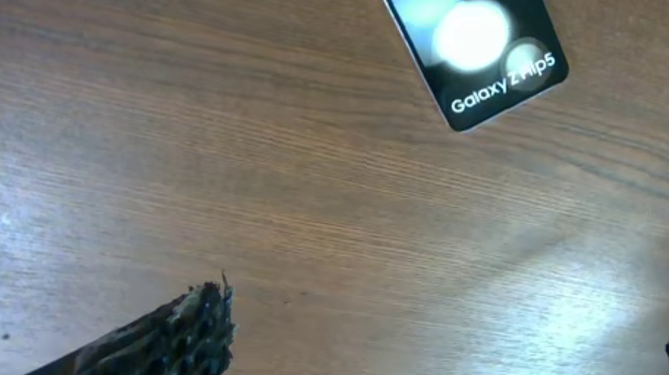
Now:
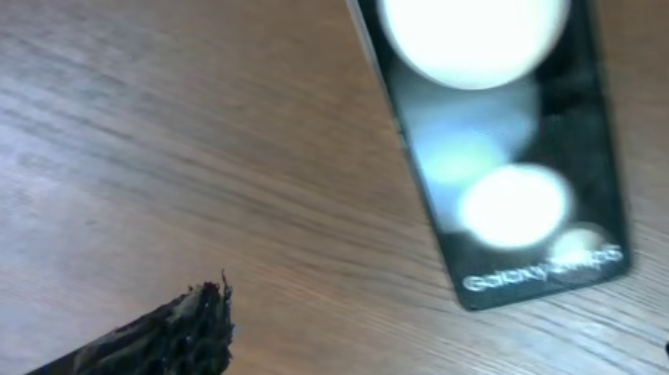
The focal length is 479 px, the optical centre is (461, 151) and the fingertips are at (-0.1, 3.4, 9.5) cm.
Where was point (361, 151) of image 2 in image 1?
[354, 17]
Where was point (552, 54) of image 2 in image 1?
out of view
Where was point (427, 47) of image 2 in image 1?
out of view
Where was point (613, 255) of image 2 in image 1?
[549, 61]
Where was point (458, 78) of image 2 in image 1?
out of view
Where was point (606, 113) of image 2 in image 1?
out of view
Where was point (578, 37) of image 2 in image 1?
out of view
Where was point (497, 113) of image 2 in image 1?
out of view
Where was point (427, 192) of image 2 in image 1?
[408, 35]
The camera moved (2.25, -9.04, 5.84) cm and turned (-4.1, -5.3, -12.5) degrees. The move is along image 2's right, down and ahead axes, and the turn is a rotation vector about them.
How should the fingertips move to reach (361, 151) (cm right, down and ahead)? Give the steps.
Same point in image 1: (354, 17)
Lens distortion: small
Without the rotation = (354, 17) rotated by (4.1, 5.3, 12.5) degrees = (433, -34)
Disparity in y = -34 - 151 = -185 px
Pixels from centre = -34 - 151 = -185 px
Depth = (focal length * move down - pixels from centre * move ahead) / disparity = (479 * (-9.04) - (-185) * 5.84) / (-185) = (-4330.16 - (-1080.4)) / (-185) = -3249.76 / (-185) = 17.6 cm
Right of the camera = (x - centre x) * depth / focal length = (361 - 461) * 17.6 / 479 = -3.7 cm
Down from the camera = (y - centre y) * depth / focal length = (151 - 151) * 17.6 / 479 = 0.0 cm
Offset = (right, down, depth) - fingertips = (-3.7, 0.0, 17.6) - (-0.1, 3.4, 9.5) = (-3.6, -3.4, 8.1) cm
Between the fingers? no
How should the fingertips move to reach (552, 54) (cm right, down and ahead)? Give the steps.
Same point in image 1: out of view, so can't triangulate
Depth ~ 15.3 cm
Right of the camera = (x - centre x) * depth / focal length = (552 - 461) * 15.3 / 479 = 2.9 cm
Down from the camera = (y - centre y) * depth / focal length = (54 - 151) * 15.3 / 479 = -3.1 cm
Offset = (right, down, depth) - fingertips = (2.9, -3.1, 15.3) - (-0.1, 3.4, 9.5) = (3.0, -6.5, 5.8) cm
Between the fingers? no
